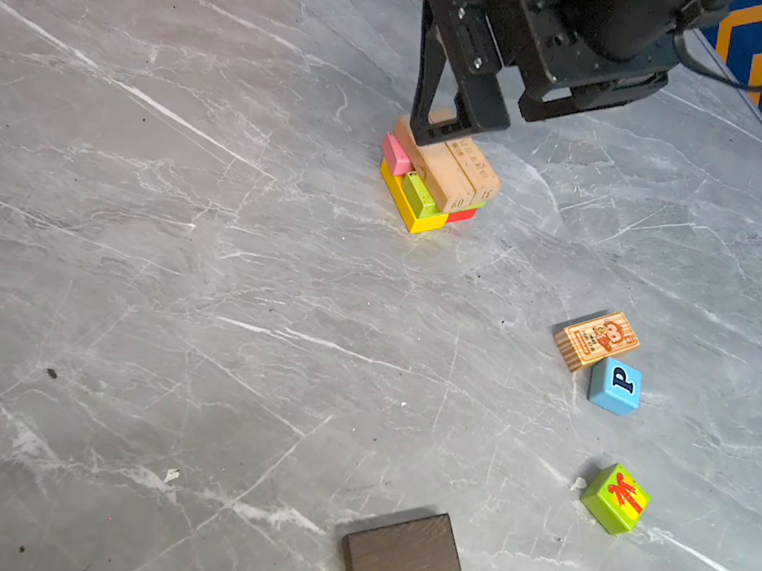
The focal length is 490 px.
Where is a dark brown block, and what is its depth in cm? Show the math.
Pixel: (402, 554)
Opposite edges: (346, 567), (454, 543)
Span in pixels = √((454 − 346)² + (567 − 543)²) = 111 px
True span ≈ 6.0 cm
Depth = focal length × true span ÷ span in pixels = 490 × 6.0 ÷ 111 = 26.5 cm
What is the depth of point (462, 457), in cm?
30.6
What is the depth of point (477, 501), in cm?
29.7
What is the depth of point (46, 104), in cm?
32.7
